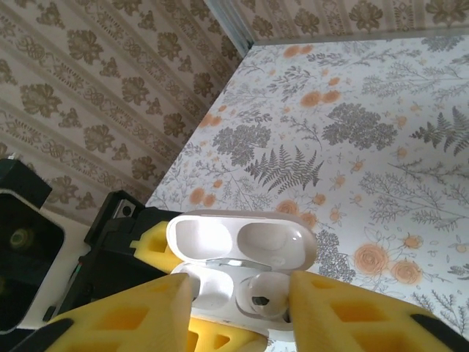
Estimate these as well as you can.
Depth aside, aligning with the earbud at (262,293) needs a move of 0.008 meters to the right and 0.008 meters down.
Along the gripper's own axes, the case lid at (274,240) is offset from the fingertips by 0.013 meters to the right, 0.007 meters up and 0.015 meters forward.
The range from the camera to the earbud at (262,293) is 0.100 meters.
